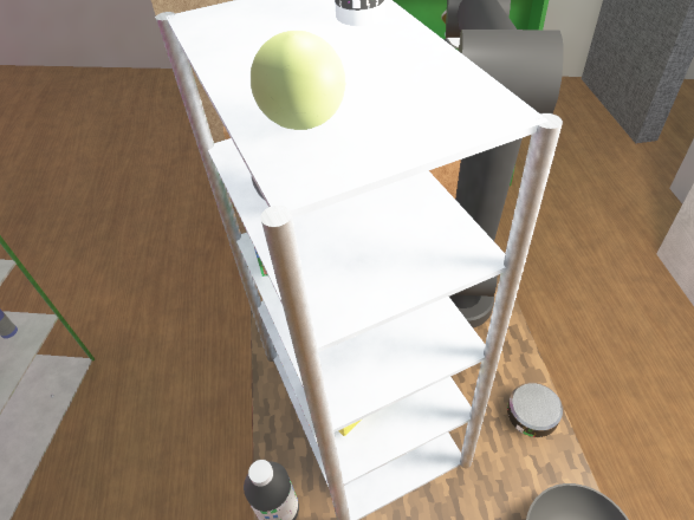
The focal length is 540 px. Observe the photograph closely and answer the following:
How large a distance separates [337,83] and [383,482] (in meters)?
0.670

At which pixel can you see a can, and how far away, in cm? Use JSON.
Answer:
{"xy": [534, 409], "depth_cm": 87.2}

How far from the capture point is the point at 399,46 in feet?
1.551

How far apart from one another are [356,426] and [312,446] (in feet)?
0.594

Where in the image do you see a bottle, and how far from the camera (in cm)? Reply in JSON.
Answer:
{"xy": [271, 495], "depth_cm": 73.0}

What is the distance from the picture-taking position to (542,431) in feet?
2.809

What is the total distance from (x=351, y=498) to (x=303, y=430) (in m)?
0.140

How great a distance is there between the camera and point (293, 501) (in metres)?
0.790

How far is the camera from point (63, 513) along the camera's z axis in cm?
166.0

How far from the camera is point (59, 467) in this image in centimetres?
175.6

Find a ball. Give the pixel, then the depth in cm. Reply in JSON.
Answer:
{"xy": [298, 79], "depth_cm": 34.6}

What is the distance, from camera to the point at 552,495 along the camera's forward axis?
78.4 centimetres

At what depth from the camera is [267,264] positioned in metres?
0.523

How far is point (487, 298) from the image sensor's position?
1.027 m

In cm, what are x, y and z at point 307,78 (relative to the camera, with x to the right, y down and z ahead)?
(-2.5, -11.7, 34.7)

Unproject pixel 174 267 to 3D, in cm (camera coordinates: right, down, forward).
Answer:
(-72.2, 3.2, 229.7)
